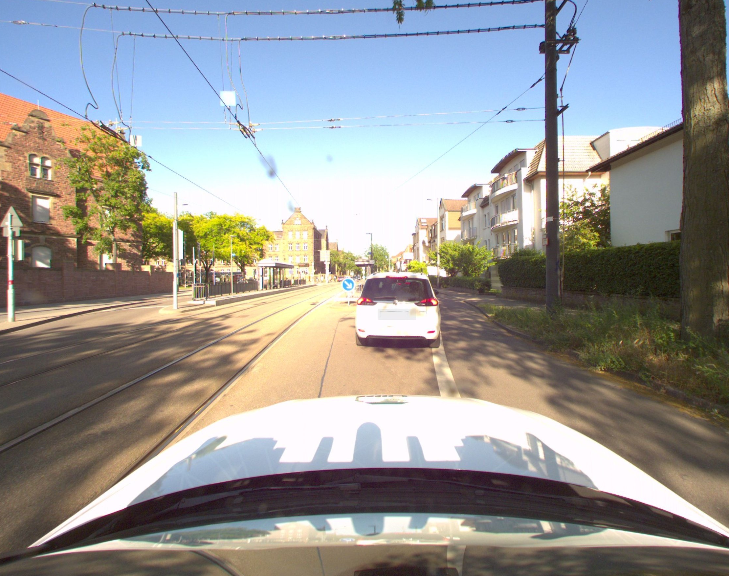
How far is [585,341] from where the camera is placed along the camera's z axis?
523cm

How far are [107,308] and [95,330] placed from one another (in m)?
9.32

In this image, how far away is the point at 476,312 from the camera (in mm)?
13191

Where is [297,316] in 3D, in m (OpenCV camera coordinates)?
(-2.60, 1.08, 12.71)

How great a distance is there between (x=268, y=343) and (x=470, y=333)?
5171mm

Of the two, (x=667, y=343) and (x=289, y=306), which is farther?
(x=289, y=306)

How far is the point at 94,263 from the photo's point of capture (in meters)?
35.8

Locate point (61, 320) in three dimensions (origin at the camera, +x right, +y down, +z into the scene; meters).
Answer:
(-12.04, 1.24, 13.29)

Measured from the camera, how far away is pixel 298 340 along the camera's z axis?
7.78 m

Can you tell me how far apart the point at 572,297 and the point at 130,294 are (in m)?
31.8

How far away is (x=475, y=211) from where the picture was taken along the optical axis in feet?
113

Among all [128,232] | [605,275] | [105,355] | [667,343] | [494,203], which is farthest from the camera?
[128,232]

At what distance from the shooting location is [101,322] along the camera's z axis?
39.8 feet

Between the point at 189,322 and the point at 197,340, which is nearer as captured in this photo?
the point at 197,340

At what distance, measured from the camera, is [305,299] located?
72.6 feet

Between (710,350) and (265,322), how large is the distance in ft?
34.8

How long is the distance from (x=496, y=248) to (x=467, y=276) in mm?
3473

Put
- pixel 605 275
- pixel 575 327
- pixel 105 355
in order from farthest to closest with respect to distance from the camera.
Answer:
pixel 605 275 → pixel 105 355 → pixel 575 327

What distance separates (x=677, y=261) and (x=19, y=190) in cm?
4547

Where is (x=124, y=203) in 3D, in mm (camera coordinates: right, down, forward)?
(-27923, -9814, 38125)

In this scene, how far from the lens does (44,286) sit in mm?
19600

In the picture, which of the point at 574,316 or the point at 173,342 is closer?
the point at 574,316

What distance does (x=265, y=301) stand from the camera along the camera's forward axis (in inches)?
835
